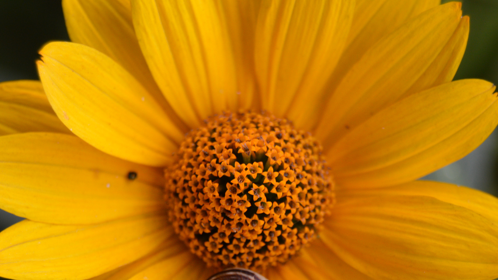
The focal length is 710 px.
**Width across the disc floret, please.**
1.9 cm.

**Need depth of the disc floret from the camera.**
8.4 cm.

